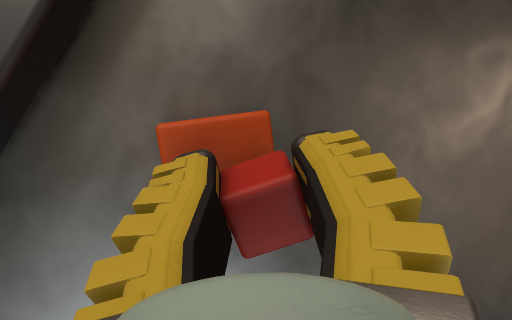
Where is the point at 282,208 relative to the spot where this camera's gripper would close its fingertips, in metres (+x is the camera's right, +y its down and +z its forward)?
(0.008, 0.007, -0.006)

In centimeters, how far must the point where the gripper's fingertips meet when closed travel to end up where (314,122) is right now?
11.5

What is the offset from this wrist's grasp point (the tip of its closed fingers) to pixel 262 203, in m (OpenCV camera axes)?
(0.000, 0.005, -0.008)

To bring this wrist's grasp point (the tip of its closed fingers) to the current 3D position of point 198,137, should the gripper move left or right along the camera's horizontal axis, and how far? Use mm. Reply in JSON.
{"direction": "left", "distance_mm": 31}

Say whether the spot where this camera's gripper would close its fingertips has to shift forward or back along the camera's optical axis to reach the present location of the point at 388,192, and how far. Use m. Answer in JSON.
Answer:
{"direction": "back", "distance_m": 0.040}

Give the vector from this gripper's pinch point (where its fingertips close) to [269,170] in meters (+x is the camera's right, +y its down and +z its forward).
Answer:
(0.003, -0.007, -0.002)

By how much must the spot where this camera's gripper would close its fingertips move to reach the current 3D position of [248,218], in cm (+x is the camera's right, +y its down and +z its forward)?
(-0.5, 1.1, -0.6)

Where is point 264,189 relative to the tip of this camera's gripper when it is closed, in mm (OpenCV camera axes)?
(1, 0, -10)

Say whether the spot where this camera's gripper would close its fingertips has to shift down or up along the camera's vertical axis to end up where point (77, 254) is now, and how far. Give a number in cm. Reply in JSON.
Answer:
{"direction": "down", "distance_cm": 4.8}

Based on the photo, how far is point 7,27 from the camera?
12.7 cm

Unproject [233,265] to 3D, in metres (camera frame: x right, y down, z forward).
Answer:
(-0.017, 0.078, 0.213)

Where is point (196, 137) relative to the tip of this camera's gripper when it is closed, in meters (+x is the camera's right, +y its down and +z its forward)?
(-0.032, -0.023, 0.028)

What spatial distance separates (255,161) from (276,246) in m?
0.037

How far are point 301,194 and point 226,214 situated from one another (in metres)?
0.030

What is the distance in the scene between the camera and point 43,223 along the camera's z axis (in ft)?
0.574

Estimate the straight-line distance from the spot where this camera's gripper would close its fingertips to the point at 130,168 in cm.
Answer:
10.7

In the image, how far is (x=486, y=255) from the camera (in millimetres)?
288

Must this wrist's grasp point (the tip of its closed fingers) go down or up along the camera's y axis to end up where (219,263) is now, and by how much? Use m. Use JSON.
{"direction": "down", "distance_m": 0.024}

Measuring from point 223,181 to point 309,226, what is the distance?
4.0 centimetres

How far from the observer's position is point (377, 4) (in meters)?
0.220
